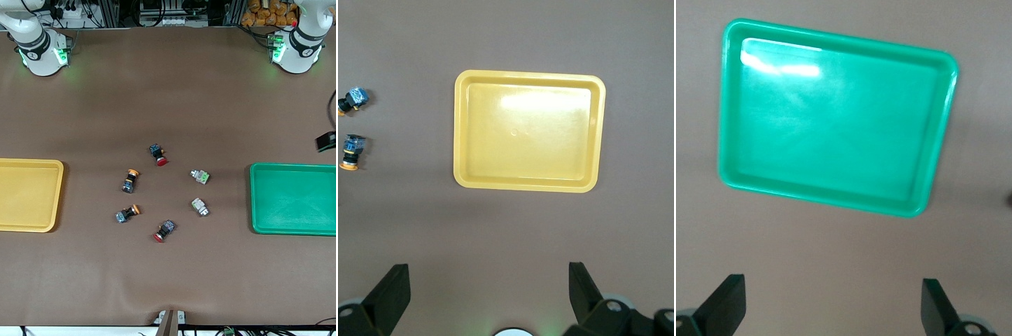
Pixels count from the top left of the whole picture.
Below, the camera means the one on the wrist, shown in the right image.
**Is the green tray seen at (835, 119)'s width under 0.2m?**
No.

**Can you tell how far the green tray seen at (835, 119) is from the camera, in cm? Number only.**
46.9

